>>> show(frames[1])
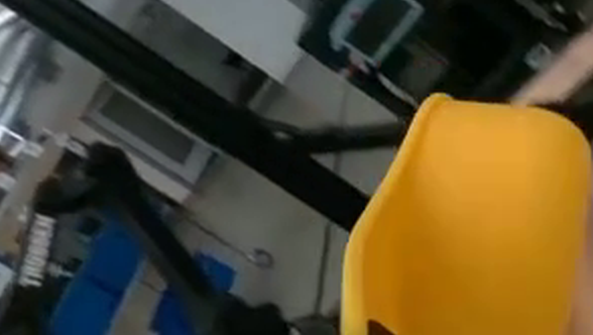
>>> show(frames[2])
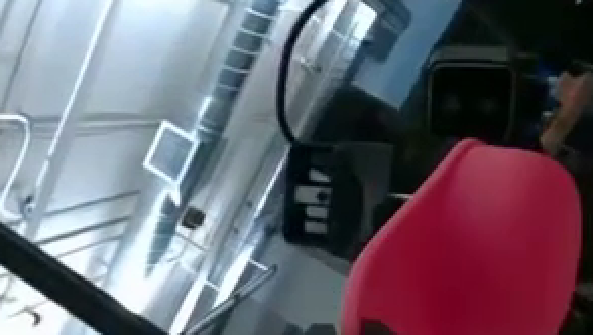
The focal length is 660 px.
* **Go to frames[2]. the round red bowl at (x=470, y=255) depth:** 0.15 m
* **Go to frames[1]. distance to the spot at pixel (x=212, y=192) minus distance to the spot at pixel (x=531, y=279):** 4.78 m
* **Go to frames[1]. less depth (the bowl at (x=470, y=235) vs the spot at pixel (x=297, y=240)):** the bowl at (x=470, y=235)
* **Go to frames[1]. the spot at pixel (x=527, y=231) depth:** 0.14 m
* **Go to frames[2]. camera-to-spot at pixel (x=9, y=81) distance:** 2.92 m
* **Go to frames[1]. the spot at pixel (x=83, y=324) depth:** 3.32 m
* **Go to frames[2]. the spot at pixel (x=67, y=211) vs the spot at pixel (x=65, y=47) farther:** the spot at pixel (x=67, y=211)
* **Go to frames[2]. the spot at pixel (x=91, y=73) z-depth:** 3.32 m
